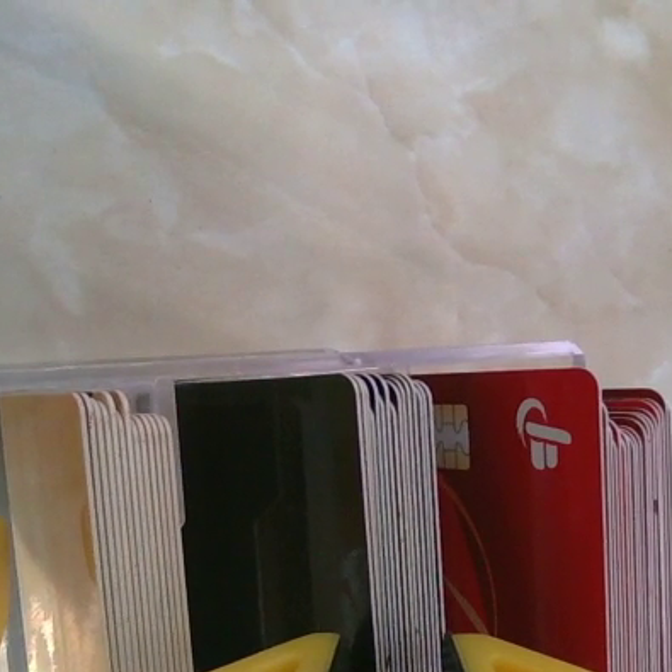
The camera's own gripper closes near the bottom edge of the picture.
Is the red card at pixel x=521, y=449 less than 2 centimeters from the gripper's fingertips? No
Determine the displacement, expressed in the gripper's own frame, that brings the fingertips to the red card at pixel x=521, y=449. Right 1.8 centimeters / up 2.6 centimeters / forward 1.6 centimeters
